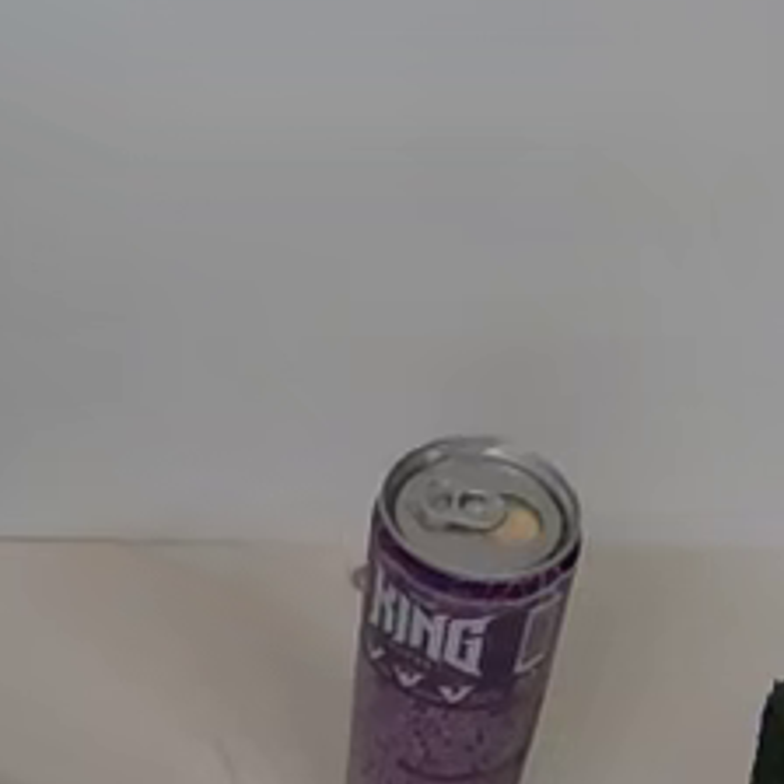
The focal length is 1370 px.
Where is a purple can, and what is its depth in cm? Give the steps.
Position in the image: (477, 526)
Endpoints: (362, 653), (546, 671)
Apparent size = sqrt((546 - 362)^2 + (671 - 653)^2) = 185 px
Real size ≈ 5.2 cm
Distance = focal length * real size / apparent size = 1370 * 5.2 / 185 = 38.5 cm
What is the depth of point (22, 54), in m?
0.413
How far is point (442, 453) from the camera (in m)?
0.383
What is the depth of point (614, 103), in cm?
43.4
